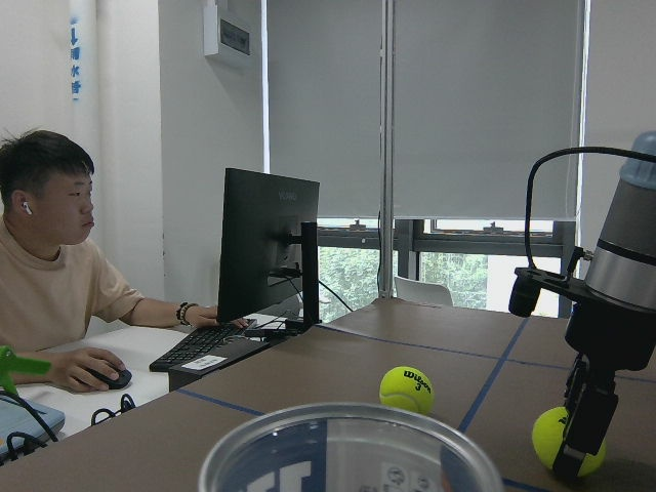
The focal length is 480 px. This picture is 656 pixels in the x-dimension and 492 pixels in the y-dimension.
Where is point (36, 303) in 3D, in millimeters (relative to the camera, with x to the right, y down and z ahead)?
(-703, 135, 1145)

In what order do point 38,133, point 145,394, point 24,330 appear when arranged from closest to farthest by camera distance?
1. point 145,394
2. point 38,133
3. point 24,330

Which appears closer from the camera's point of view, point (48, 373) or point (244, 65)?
point (48, 373)

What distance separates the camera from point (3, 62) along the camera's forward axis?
217.3 cm

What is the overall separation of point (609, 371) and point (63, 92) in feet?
8.885

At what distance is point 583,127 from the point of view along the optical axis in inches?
85.58

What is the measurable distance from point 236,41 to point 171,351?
1.932 m

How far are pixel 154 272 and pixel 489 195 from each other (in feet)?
5.589

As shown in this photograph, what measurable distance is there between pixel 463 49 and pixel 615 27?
67.0 centimetres

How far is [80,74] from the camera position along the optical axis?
2171 mm

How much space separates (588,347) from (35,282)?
117.0cm

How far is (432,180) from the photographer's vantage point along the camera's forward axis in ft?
8.392

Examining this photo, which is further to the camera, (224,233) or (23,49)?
(23,49)

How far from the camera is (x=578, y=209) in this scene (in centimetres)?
223.8

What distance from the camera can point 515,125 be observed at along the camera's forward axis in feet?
7.725

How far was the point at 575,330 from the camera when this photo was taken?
1.475 feet

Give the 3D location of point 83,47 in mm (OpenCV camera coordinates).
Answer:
(-1119, -918, 2171)

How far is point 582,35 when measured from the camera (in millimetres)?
2195

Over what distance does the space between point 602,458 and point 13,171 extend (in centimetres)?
115.9

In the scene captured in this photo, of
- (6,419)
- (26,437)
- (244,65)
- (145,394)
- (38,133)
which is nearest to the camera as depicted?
(26,437)

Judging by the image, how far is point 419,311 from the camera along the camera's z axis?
1.231 meters

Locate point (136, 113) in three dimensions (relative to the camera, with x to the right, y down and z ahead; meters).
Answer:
(-0.892, -0.630, 2.221)

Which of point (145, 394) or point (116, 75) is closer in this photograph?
point (145, 394)
